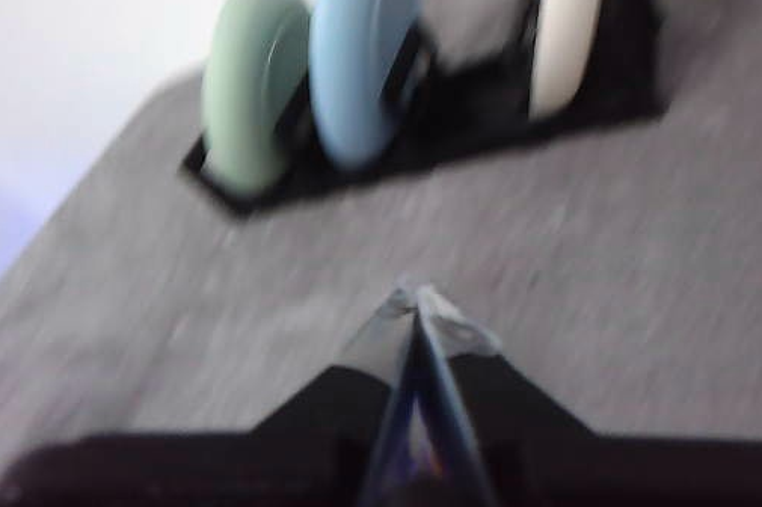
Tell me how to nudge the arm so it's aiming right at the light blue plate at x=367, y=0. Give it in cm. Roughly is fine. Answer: Correction is 3 cm to the left and 2 cm up.
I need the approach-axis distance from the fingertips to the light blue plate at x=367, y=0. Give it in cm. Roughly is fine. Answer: Approximately 34 cm.
